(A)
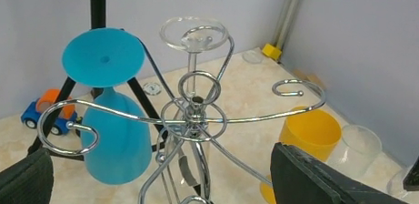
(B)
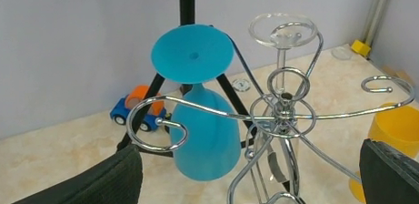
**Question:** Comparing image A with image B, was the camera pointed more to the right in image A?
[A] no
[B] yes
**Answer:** [B] yes

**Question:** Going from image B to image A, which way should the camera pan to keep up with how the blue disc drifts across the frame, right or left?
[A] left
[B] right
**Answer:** [A] left

